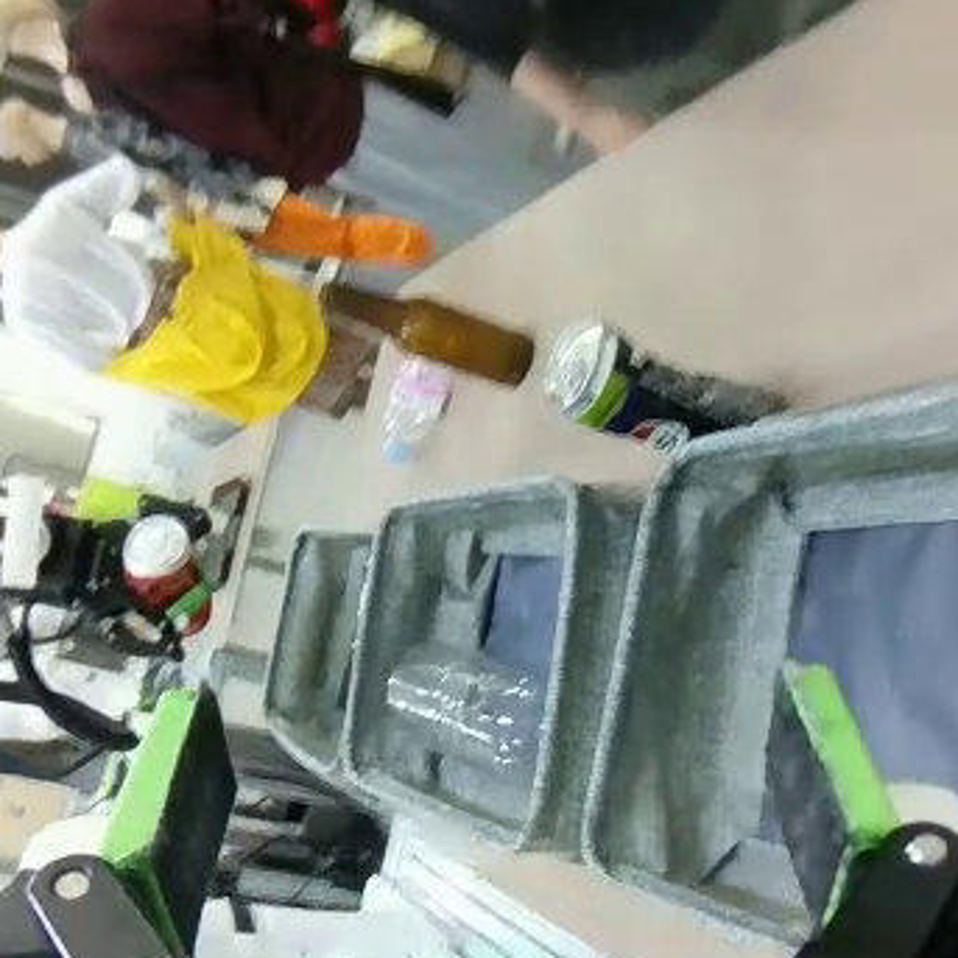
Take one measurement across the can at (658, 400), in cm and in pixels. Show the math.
Actual size ≈ 4.5 cm
Edges: (642, 441), (673, 366)
Size in pixels = √((673 - 642)² + (441 - 366)²) = 81 px
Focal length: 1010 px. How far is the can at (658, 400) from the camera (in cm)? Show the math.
Distance from the camera = focal length · actual size / size in pixels = 1010 · 4.5 / 81 = 56.1 cm
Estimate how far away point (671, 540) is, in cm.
50.6
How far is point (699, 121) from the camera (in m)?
0.725
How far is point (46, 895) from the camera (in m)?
0.094
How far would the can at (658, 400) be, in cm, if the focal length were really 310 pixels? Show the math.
Distance from the camera = focal length · actual size / size in pixels = 310 · 4.5 / 81 = 17.2 cm
